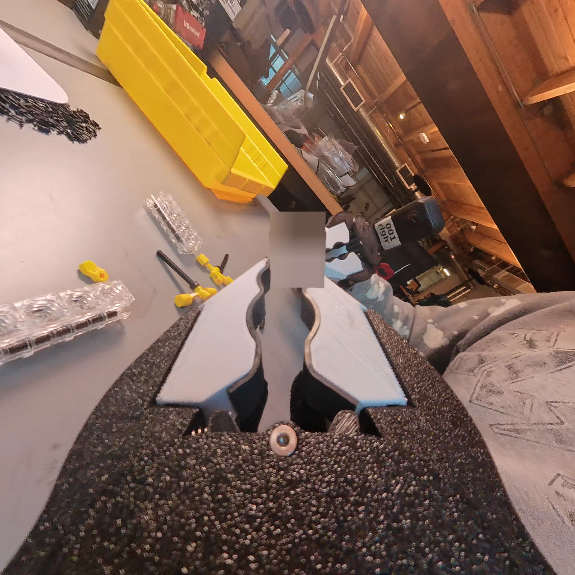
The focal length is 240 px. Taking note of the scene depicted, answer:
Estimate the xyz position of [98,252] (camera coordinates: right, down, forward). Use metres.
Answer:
(-0.134, -0.025, 0.171)

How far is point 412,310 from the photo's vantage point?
1.480ft

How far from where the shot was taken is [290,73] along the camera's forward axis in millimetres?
4168

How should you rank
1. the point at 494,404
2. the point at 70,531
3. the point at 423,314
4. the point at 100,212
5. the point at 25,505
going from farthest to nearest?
the point at 423,314
the point at 494,404
the point at 100,212
the point at 25,505
the point at 70,531

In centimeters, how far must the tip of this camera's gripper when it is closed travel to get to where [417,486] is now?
12.2

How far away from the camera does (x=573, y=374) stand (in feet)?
0.760

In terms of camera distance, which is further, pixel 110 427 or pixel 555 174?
pixel 555 174

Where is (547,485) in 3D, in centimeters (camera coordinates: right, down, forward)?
(19.7, 15.0, 18.3)

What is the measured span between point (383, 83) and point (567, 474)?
6632 mm

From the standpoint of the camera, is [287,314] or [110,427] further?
[287,314]

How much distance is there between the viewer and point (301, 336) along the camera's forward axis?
0.333 m

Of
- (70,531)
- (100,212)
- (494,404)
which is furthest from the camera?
(494,404)

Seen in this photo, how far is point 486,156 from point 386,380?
14.875ft

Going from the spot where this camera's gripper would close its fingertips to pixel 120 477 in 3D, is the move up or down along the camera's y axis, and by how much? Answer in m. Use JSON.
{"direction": "down", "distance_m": 0.053}

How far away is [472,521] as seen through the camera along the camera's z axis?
0.136ft

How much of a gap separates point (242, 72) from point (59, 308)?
96.9cm

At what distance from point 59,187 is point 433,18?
14.036ft

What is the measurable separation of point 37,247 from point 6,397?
0.087 meters

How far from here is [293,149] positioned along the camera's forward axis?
637mm

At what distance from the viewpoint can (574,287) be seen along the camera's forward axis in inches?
138.98

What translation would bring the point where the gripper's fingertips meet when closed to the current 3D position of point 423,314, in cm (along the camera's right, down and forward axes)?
(24.8, 6.3, 28.7)

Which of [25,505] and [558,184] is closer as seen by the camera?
[25,505]

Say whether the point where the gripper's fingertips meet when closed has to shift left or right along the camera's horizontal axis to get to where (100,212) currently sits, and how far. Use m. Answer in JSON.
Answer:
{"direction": "left", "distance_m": 0.151}

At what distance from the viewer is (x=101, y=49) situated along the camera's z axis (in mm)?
367

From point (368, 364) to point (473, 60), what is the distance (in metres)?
4.213

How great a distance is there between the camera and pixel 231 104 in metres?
0.517

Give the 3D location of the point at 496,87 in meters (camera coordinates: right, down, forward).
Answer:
(2.402, -2.302, 2.778)
